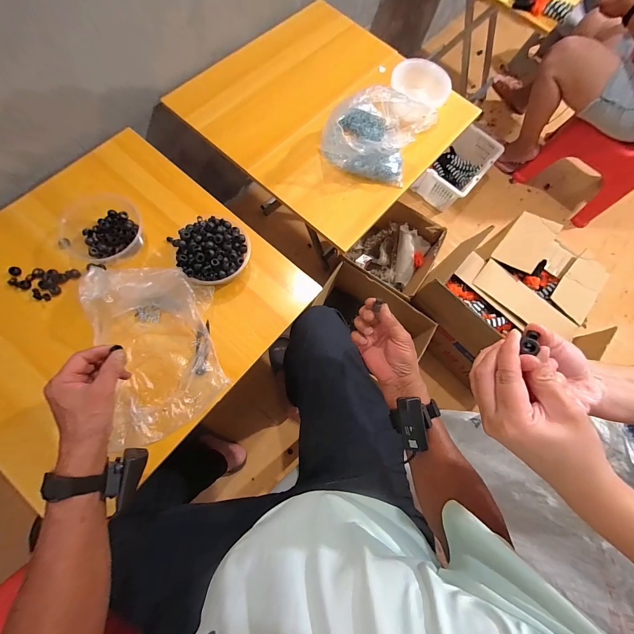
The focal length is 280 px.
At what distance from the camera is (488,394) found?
0.243m

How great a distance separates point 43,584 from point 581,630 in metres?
0.477

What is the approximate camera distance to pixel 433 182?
1.206 m

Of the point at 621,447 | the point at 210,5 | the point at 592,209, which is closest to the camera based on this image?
the point at 621,447

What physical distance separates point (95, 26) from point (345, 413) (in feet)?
2.962

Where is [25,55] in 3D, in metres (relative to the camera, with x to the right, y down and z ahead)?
(-0.518, -0.465, 0.504)

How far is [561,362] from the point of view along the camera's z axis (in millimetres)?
261

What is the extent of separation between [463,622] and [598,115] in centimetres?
157.3

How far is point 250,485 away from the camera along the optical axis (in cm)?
91.0

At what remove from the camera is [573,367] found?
0.859 ft

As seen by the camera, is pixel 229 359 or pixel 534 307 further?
pixel 534 307

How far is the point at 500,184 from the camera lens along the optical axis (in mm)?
1367

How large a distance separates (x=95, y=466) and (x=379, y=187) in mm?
728

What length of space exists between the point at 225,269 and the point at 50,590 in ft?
1.490

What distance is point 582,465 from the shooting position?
0.690ft

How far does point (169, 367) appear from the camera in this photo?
52.9cm

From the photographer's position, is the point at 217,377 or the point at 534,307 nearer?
the point at 217,377

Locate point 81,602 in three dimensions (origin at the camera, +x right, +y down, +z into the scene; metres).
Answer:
(-0.257, 0.312, 0.309)

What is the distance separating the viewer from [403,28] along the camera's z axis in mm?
1318

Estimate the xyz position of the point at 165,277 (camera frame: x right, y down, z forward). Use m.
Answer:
(-0.275, -0.072, 0.513)

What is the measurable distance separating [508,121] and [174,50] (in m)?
1.582

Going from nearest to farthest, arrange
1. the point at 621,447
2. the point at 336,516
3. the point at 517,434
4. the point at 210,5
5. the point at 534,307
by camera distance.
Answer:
the point at 517,434 < the point at 336,516 < the point at 621,447 < the point at 210,5 < the point at 534,307

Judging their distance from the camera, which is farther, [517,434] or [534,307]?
[534,307]
